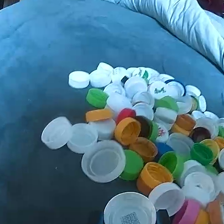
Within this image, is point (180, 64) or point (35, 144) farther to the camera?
point (180, 64)

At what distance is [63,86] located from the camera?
293 mm

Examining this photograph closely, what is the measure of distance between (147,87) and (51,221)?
0.219 m

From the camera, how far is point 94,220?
0.320 ft

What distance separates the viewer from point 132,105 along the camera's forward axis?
0.883ft

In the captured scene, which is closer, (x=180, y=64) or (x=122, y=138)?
(x=122, y=138)

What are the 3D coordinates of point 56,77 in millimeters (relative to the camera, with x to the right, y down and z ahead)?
(-83, -55, 310)

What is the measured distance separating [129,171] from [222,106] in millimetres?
340

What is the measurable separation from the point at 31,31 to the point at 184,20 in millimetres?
586

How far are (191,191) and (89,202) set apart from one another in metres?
0.092

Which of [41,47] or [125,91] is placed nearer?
[125,91]

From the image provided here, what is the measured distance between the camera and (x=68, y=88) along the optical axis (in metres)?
0.294

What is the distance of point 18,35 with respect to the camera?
16.39 inches

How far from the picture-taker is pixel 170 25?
833mm

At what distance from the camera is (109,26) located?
61.2 cm

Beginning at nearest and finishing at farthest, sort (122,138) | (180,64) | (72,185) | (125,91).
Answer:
(72,185) < (122,138) < (125,91) < (180,64)

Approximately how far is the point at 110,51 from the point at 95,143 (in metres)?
0.301

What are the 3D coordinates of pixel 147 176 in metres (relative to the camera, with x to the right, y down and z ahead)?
(0.032, 0.056, 0.177)

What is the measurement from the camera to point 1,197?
0.470ft

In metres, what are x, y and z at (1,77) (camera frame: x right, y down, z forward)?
(-0.160, -0.058, 0.277)

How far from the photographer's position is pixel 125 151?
0.202m

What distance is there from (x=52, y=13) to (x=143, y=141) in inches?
22.83

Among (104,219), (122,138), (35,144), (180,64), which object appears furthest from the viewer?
(180,64)
